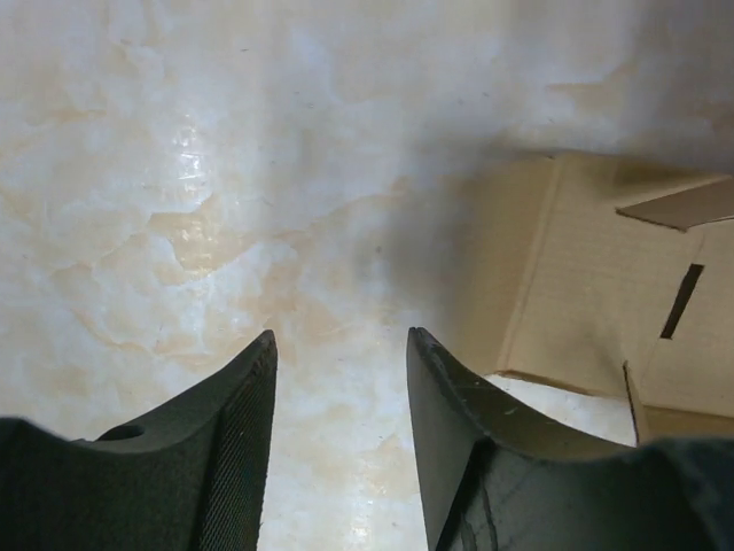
What is the distance between the camera and the surface at (593, 235), in inches? Digits only.
Answer: 7.1
Give an estimate of the distance between the surface at (521, 276) and the surface at (593, 235). Answer in inches. Digits only.
Answer: 1.1
What's the depth to the surface at (582, 428), in inches? Digits only.
Answer: 8.1
Find the depth of the surface at (367, 173). Answer in inches. Digits only.
Answer: 7.1
What depth does the camera see the surface at (517, 312) at, in inches? Digits only.
Answer: 7.6
